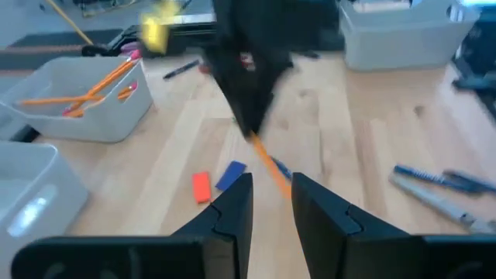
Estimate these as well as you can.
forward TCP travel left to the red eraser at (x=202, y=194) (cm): 17.7
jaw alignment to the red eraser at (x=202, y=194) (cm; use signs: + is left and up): (7.0, -11.4)
